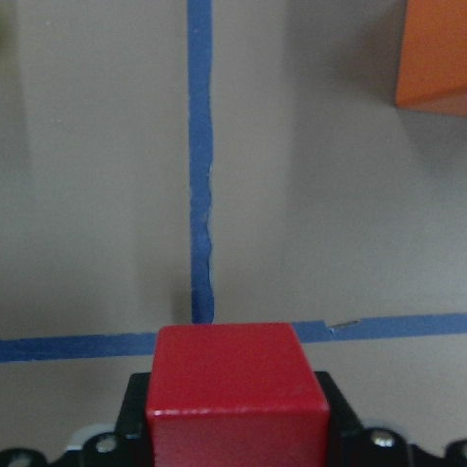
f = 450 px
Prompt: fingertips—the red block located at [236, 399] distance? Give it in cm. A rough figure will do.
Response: 3 centimeters

